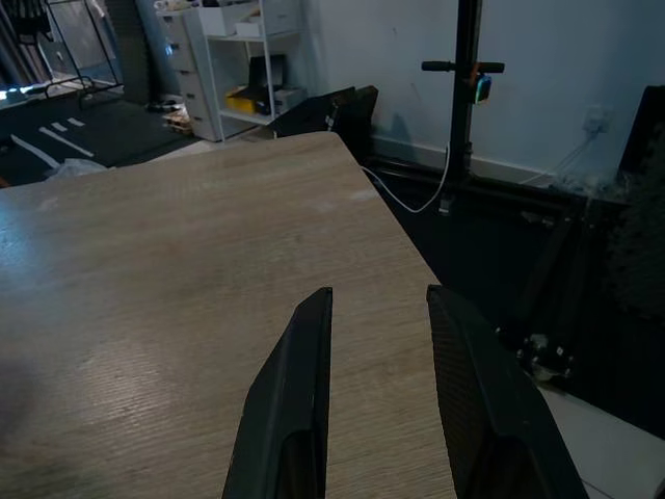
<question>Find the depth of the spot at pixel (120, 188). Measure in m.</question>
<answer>around 0.473 metres</answer>
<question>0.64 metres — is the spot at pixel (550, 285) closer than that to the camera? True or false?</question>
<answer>false</answer>
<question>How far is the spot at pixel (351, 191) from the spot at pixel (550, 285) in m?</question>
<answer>around 0.853 metres</answer>
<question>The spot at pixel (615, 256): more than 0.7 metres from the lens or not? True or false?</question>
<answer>true</answer>
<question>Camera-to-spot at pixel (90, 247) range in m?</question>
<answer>around 0.378 metres</answer>
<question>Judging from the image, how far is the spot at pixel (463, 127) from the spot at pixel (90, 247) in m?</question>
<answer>around 1.216 metres</answer>
